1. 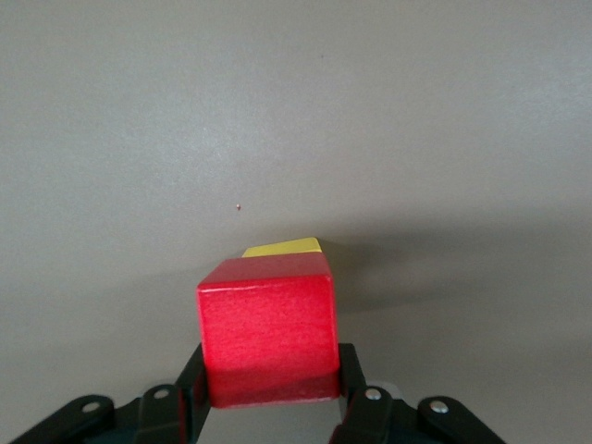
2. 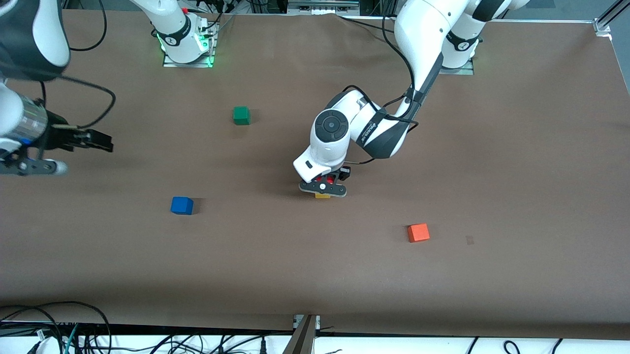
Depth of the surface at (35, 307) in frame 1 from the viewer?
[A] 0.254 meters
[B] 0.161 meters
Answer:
A
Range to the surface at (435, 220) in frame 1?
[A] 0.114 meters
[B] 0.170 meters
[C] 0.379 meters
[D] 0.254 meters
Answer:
D
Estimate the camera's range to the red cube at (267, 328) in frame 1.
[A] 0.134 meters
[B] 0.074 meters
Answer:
A
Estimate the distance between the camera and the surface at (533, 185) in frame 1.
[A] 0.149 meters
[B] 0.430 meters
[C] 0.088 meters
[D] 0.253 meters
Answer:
D
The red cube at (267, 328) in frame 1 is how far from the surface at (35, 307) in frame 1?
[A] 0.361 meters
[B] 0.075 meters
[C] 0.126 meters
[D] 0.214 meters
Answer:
D
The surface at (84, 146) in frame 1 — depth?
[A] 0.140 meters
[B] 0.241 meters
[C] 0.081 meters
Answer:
B
